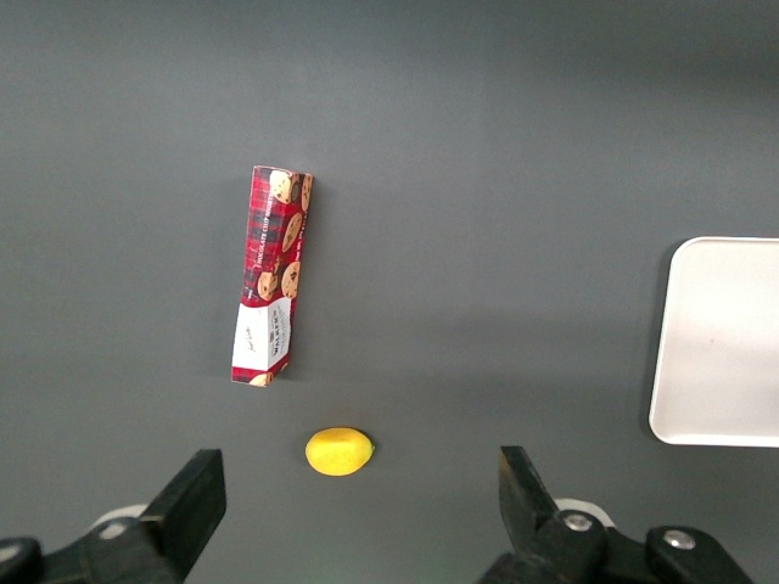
object length the yellow lemon: 8.4 cm
the yellow lemon measured width: 5.7 cm
far object the long red cookie box vs the yellow lemon: The yellow lemon
